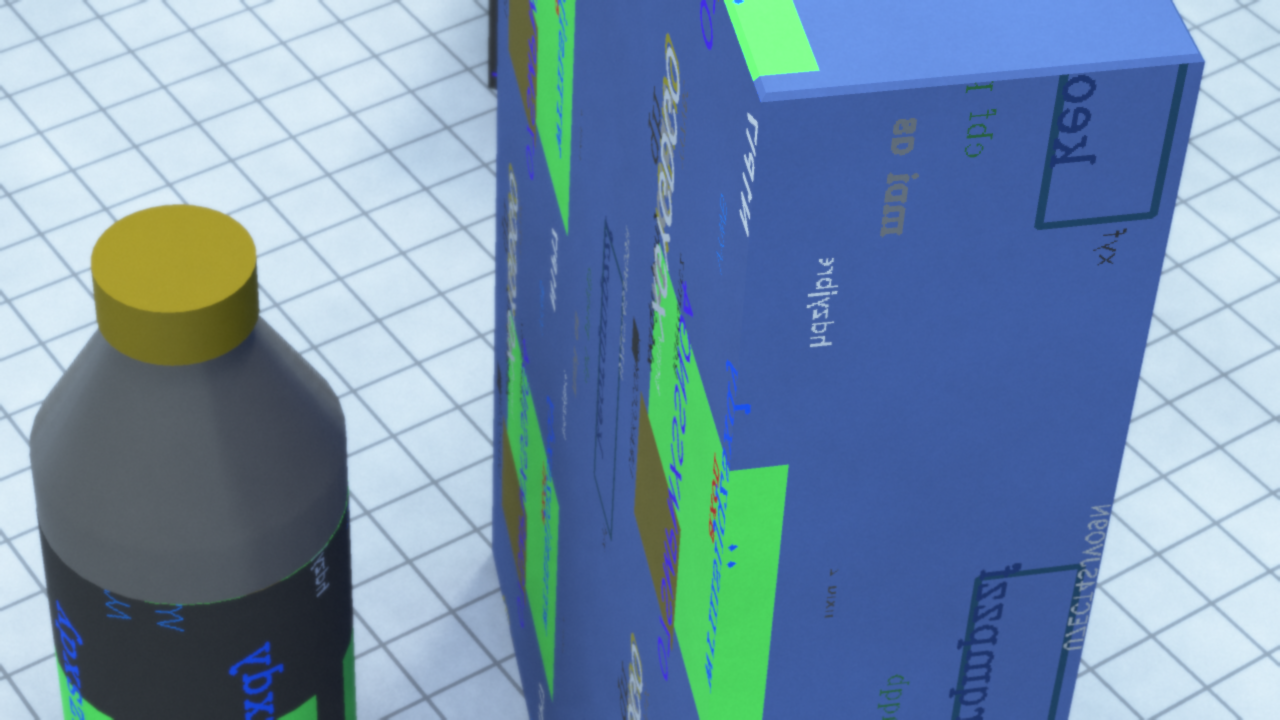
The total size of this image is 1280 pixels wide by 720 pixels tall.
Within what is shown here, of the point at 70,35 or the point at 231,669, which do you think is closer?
the point at 231,669

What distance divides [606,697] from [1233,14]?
1.306ft

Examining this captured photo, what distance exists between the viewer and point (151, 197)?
801 mm

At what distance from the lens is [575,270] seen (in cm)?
54.3

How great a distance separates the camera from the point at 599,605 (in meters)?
0.557

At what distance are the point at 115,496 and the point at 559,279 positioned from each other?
0.300ft

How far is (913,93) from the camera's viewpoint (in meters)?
0.385

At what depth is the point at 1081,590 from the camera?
45.7cm

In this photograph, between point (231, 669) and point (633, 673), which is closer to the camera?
point (633, 673)

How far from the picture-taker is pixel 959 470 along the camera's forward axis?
43.4 cm

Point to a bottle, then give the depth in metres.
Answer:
(193, 493), 0.566 metres

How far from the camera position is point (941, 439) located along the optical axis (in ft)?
1.408

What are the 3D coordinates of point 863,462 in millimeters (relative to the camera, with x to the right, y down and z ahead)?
(31, 14, 429)

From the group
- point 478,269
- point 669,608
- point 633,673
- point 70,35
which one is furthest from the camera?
point 70,35

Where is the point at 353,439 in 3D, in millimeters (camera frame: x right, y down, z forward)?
(-69, 19, 739)

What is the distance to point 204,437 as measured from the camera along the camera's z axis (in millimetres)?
564

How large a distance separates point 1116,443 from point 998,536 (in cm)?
2.3

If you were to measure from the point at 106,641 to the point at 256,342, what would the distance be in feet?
0.224
